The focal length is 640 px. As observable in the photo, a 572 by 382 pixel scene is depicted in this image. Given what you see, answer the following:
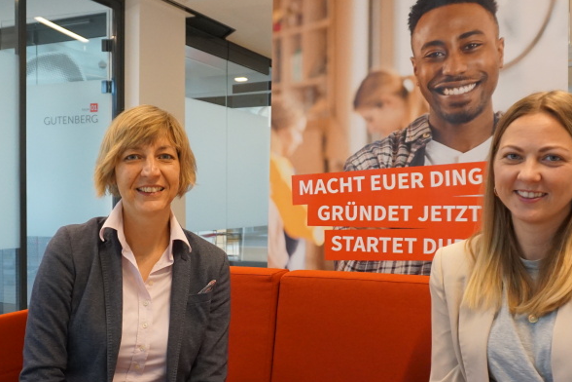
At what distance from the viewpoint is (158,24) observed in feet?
19.7

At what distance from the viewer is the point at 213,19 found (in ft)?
22.0

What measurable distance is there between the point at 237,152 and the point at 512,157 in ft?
19.9

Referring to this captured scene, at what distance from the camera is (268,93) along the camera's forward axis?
27.2 feet

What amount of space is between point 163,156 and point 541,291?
3.42ft

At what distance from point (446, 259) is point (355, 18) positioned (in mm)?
1968

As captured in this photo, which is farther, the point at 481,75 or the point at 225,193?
the point at 225,193

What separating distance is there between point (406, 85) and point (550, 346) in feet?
6.41

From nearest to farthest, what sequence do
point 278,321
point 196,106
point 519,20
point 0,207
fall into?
1. point 278,321
2. point 519,20
3. point 0,207
4. point 196,106

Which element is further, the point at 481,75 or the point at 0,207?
the point at 0,207

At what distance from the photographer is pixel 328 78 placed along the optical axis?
133 inches

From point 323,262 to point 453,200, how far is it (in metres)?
0.70

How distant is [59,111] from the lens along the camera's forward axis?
5075 millimetres

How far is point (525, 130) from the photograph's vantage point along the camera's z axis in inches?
62.4

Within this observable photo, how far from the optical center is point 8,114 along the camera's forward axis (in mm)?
4464

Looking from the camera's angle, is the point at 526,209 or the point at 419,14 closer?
the point at 526,209

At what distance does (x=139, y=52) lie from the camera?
5.71 metres

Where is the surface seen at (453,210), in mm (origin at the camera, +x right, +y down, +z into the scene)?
(775, 96, 3072)

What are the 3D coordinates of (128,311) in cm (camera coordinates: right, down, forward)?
(-42, 32, 167)

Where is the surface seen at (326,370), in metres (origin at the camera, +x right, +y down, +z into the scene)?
(0.13, 0.58, 2.08)

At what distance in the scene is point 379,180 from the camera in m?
3.22

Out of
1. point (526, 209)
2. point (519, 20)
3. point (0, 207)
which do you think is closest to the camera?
point (526, 209)

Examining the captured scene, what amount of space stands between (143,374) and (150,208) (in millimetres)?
449
